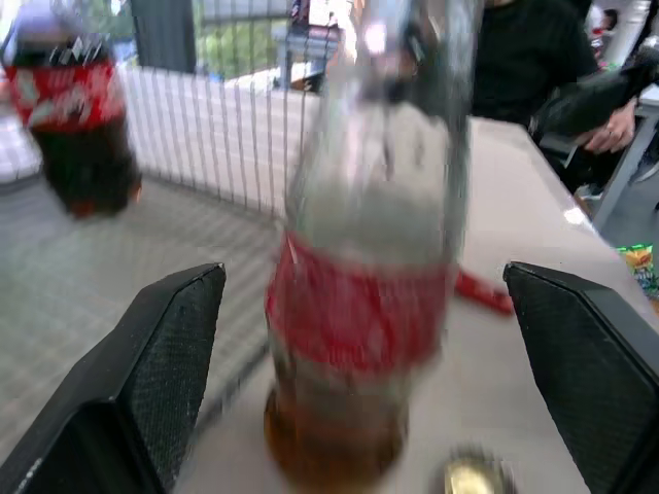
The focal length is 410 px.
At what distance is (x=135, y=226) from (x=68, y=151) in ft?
0.20

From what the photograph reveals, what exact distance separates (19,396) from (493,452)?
195 millimetres

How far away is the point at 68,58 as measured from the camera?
222 mm

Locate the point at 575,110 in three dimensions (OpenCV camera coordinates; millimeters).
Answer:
(112, -63, 185)

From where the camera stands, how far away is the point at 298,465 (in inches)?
5.72

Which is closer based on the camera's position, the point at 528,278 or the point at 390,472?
the point at 528,278

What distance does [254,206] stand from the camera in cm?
31.9

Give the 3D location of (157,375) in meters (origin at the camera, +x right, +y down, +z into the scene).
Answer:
(-0.027, 0.020, 0.064)

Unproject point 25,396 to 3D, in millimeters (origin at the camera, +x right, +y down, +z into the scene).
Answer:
(-125, 62, 166)

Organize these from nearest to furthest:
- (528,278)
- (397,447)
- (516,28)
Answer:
(528,278), (397,447), (516,28)

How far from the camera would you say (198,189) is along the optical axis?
0.33 meters

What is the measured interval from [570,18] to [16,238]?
1198 mm

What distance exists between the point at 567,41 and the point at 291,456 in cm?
118.6

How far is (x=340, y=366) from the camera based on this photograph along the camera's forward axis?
10.7 centimetres

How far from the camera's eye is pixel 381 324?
103mm

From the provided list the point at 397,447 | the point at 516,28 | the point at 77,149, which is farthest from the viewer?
the point at 516,28

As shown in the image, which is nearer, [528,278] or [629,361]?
[629,361]

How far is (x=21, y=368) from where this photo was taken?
17.7cm

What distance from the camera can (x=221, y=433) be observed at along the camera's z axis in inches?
6.39

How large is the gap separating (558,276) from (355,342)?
0.160ft

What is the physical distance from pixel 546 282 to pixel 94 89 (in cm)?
25.4

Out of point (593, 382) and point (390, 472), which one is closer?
point (593, 382)

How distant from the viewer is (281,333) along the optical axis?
11.3cm
